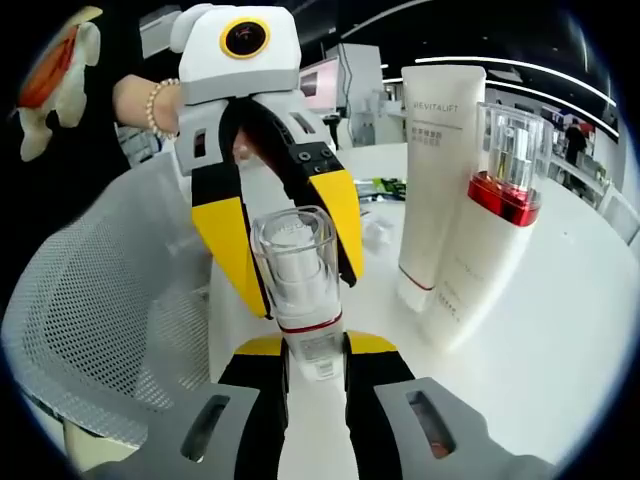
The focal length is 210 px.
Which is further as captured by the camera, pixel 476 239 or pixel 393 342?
pixel 393 342

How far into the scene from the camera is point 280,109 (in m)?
0.112

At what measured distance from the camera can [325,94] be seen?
2.262ft

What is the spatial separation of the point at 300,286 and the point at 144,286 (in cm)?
29.5

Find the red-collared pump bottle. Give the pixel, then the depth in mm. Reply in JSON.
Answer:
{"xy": [483, 225], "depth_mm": 76}

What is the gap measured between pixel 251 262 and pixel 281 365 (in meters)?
0.046

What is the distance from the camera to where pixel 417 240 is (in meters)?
0.140

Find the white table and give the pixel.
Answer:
[560, 340]

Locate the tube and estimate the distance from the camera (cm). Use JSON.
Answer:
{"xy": [431, 190], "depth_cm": 11.5}

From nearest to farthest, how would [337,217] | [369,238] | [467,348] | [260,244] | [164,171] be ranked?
[260,244] < [337,217] < [467,348] < [369,238] < [164,171]

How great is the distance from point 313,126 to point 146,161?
340 mm

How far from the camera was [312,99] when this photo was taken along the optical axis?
77.4 cm

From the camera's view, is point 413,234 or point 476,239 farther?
point 413,234

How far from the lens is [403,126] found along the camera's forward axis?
3.205 metres

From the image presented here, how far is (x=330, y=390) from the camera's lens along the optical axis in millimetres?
124

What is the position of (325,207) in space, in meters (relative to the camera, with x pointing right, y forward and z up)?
(0.004, 0.094, 0.015)

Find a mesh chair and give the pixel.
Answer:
[94, 330]

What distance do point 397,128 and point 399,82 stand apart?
2.249m

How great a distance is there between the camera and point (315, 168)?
0.099 meters

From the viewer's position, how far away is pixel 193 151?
0.089 m

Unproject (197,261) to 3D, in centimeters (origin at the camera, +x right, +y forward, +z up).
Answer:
(-18.8, 29.7, -3.1)
